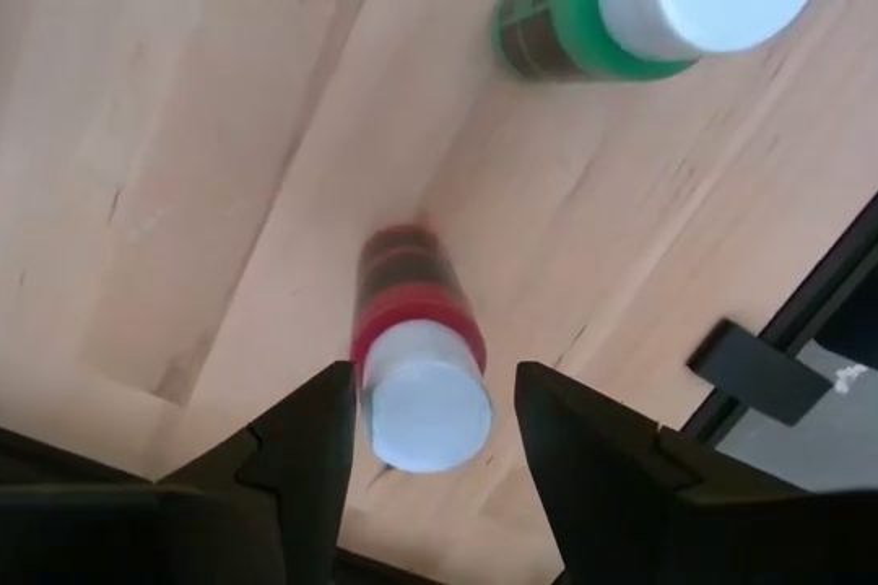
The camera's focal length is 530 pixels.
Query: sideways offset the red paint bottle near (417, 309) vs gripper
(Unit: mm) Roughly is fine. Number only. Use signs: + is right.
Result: -4
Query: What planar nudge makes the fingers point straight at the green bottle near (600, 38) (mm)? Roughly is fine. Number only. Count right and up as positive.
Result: (30, 68)
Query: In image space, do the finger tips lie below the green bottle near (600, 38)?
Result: yes
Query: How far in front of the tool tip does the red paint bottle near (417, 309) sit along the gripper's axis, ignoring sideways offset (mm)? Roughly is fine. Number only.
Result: 20
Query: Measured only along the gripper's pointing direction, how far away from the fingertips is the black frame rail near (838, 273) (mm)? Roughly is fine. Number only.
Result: 100
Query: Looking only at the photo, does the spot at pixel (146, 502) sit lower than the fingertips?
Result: yes
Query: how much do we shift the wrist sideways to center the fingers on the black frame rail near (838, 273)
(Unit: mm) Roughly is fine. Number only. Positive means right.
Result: 166
